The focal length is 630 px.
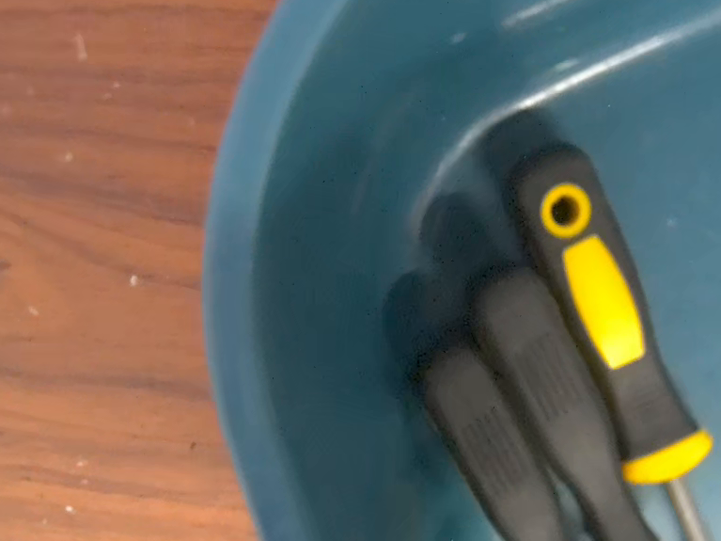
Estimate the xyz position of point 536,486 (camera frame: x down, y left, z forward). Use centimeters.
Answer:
(3.7, -3.2, 11.2)

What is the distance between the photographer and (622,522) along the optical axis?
0.110 m

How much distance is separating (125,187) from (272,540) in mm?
88

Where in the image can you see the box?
(275, 249)

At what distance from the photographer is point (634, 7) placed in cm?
11.4

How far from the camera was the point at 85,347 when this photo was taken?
14.3 centimetres

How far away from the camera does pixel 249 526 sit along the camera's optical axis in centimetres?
13.9

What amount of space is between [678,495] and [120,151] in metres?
0.132

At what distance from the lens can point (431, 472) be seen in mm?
122

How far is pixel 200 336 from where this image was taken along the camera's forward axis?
13.8cm

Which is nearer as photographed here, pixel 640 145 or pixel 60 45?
pixel 640 145

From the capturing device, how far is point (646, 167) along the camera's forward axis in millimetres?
117

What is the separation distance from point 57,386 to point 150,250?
1.43 inches

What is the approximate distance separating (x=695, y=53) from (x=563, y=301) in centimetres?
4.9

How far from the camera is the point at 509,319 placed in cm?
11.1

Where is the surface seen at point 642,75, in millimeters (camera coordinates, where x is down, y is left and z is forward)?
(-33, -52, 116)

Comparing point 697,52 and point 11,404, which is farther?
point 11,404
